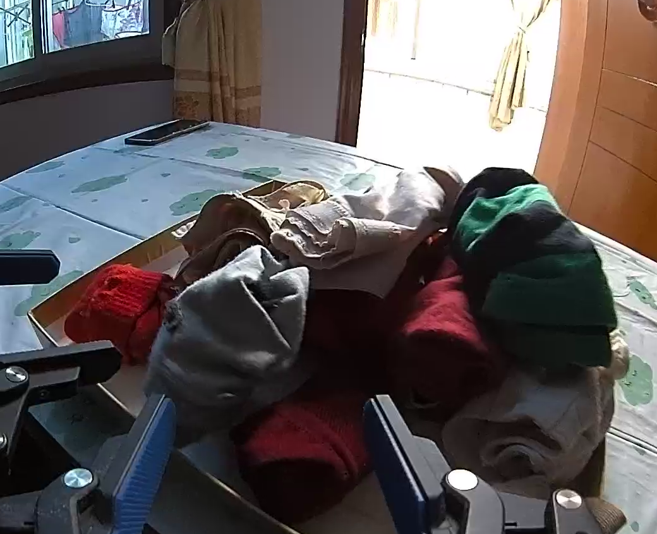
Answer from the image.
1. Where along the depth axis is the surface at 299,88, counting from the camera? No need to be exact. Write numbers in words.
one hundred seven centimetres
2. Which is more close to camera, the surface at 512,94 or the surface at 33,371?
the surface at 33,371
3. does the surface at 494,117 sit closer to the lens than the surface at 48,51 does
no
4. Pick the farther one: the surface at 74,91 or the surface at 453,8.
the surface at 453,8
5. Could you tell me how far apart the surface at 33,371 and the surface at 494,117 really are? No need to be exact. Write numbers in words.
two hundred twenty-seven centimetres
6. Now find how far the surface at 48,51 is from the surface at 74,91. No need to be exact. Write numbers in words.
twenty-nine centimetres
